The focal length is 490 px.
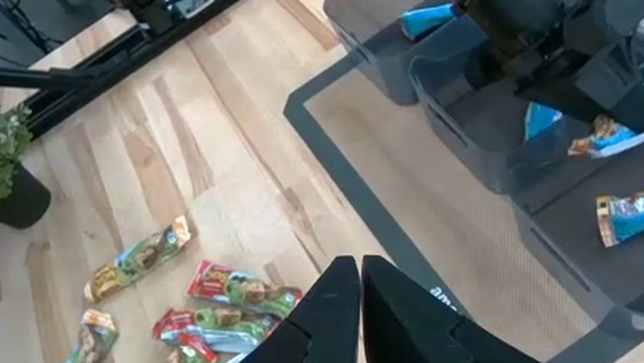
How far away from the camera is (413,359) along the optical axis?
0.069 m

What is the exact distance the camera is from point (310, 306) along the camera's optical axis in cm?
7.9

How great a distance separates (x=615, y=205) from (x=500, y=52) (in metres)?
0.160

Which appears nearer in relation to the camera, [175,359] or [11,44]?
[175,359]

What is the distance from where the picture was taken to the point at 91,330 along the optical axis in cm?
49.2

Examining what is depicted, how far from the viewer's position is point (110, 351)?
494 mm

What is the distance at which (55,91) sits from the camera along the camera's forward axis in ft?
2.382

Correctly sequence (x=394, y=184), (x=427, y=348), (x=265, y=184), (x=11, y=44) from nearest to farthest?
1. (x=427, y=348)
2. (x=394, y=184)
3. (x=265, y=184)
4. (x=11, y=44)

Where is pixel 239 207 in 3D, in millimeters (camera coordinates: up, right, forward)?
(-28, -90, 537)

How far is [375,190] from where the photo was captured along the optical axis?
1.619ft

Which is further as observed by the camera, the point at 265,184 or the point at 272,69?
the point at 272,69

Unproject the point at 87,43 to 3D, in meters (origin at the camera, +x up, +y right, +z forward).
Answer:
(0.227, -0.387, 0.815)

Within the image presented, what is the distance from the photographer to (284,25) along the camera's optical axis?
676 mm

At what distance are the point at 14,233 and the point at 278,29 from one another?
1.439 ft

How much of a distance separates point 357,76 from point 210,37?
25.9cm

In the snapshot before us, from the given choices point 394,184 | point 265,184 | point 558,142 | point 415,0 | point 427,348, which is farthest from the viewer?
point 415,0

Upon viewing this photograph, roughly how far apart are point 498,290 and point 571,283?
58 mm

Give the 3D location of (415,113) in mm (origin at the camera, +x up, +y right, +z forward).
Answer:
(72, 99, 527)

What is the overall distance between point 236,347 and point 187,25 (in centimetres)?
49.0

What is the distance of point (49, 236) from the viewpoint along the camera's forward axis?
0.611 metres

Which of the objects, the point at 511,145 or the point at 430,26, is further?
the point at 430,26

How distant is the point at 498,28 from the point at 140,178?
0.461m

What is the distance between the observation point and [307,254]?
47.9 cm
